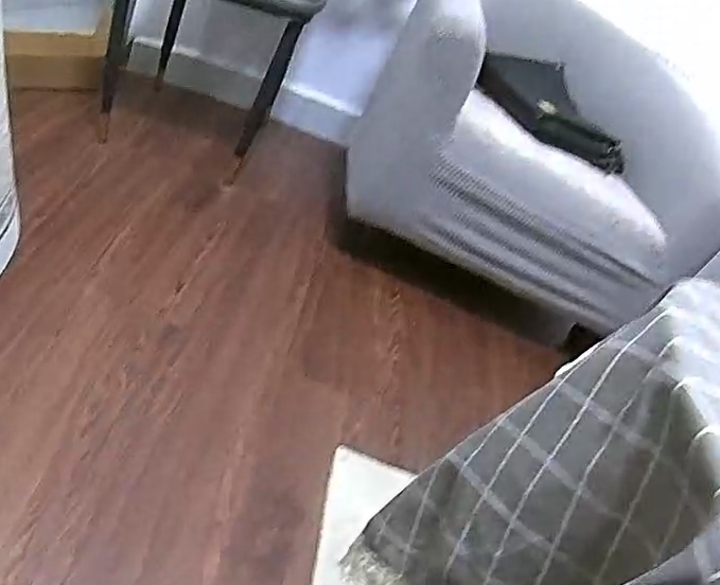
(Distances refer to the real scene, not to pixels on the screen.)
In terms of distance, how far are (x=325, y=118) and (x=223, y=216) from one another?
62.6 cm

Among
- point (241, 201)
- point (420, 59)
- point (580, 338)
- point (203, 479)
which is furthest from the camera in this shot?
point (580, 338)

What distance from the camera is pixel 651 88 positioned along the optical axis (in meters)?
1.380

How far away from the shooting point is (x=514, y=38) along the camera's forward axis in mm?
1459

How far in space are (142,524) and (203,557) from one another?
8.0cm

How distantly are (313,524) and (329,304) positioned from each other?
1.528ft

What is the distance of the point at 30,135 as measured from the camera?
124.5 centimetres

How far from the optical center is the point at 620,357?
355mm

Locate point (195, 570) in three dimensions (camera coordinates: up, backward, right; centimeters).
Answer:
(-30.3, -65.0, -17.8)

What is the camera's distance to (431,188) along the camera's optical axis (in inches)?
45.70

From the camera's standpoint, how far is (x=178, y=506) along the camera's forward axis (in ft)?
2.315

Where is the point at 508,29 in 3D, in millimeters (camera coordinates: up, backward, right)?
(640, -1444, 366)

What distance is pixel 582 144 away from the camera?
129.4 cm

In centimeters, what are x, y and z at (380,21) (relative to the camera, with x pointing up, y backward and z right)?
(71.5, -160.8, 7.6)

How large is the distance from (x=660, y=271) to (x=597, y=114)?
0.447 metres

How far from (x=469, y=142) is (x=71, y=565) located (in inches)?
35.74

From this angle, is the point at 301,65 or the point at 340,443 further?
the point at 301,65

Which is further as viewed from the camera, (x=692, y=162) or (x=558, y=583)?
(x=692, y=162)

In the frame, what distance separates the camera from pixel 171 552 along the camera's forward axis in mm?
653

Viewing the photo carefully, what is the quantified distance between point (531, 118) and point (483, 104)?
0.328 ft

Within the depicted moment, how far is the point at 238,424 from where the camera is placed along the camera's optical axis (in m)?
0.846

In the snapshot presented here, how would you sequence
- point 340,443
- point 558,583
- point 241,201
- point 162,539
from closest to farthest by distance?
point 558,583 < point 162,539 < point 340,443 < point 241,201

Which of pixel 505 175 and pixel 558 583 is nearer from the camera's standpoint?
pixel 558 583
